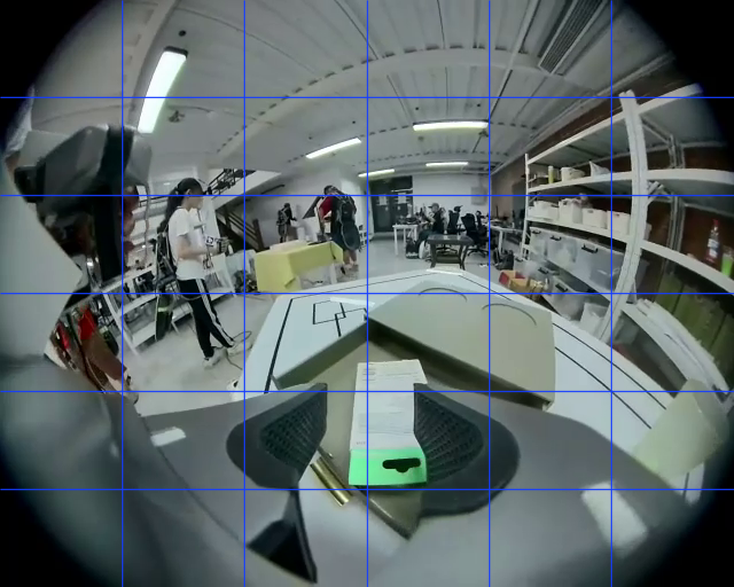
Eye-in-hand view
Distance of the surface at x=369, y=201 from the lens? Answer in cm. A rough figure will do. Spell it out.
Five hundred thirty-eight centimetres.
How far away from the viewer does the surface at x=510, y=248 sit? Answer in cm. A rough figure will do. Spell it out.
Three hundred forty-one centimetres.
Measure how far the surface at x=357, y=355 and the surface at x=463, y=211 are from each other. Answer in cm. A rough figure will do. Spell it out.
Six hundred thirty-three centimetres.
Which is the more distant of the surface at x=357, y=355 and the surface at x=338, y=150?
The surface at x=338, y=150.
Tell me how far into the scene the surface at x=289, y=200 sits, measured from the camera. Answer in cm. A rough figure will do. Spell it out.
Four hundred seventy-one centimetres.
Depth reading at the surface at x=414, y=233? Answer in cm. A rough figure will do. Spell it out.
Three hundred ninety-four centimetres.
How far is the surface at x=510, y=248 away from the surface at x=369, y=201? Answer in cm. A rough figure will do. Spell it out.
Four hundred forty-three centimetres.
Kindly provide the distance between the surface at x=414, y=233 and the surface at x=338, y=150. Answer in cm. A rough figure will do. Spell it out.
Two hundred eighty-three centimetres.
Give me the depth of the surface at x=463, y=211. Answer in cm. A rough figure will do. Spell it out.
Four hundred eighty-eight centimetres.
